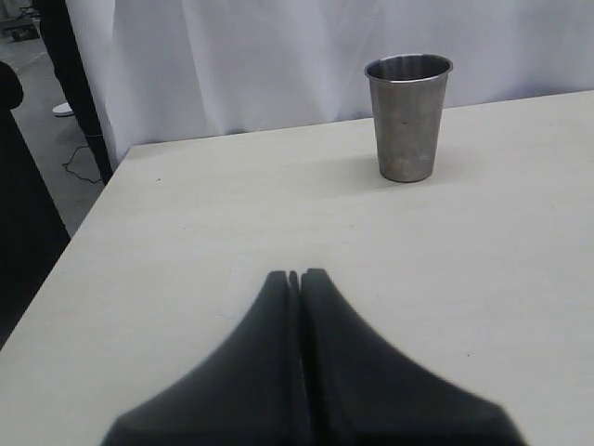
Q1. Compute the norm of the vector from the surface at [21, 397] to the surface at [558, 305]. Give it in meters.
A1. The distance is about 0.401 meters.

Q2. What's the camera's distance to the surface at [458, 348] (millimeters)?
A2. Estimated at 325 millimeters.

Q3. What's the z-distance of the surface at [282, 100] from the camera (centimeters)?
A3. The camera is 68.0 centimeters from the surface at [282, 100].

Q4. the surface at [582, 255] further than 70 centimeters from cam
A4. No

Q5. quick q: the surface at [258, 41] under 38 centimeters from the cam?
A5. No

